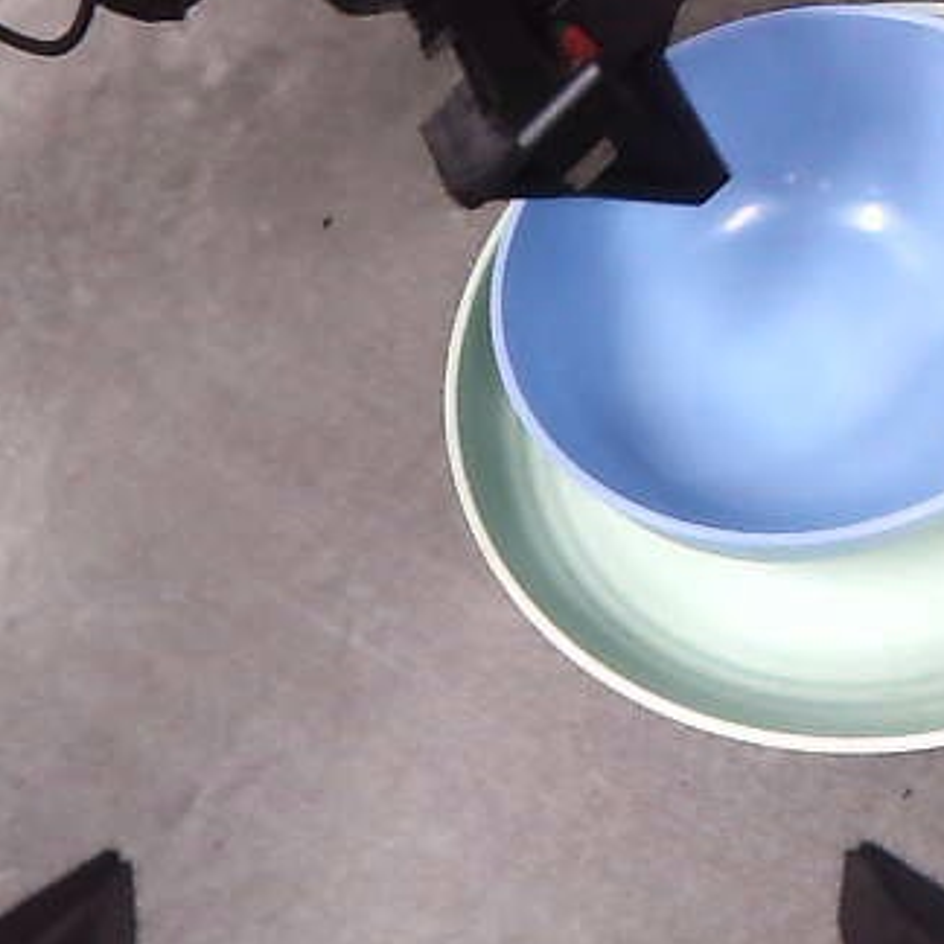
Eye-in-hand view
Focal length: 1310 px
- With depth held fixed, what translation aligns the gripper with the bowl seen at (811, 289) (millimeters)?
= right 87; up 16
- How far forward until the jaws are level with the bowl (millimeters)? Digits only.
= 253
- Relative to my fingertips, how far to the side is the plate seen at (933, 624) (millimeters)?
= right 106
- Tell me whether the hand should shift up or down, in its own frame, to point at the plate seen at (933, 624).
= down
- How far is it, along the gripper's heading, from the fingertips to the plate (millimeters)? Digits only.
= 183
